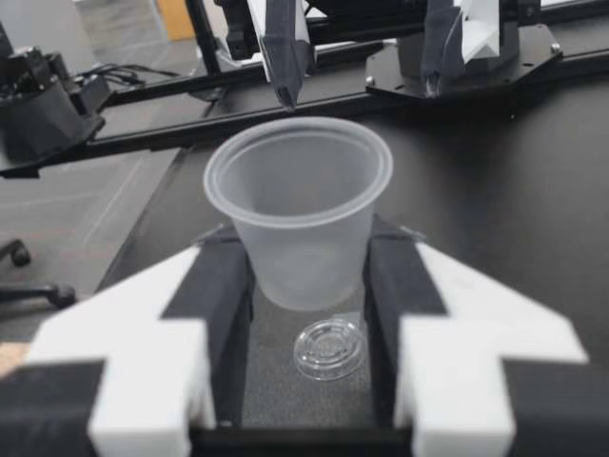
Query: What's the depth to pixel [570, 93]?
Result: Approximately 59.4 centimeters.
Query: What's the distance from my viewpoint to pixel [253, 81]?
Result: Approximately 86.5 centimeters.
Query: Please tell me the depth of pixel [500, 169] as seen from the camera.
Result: Approximately 50.8 centimeters.
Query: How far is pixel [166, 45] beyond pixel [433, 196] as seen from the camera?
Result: Approximately 466.6 centimeters.
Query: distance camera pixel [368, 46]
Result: Approximately 81.6 centimeters.
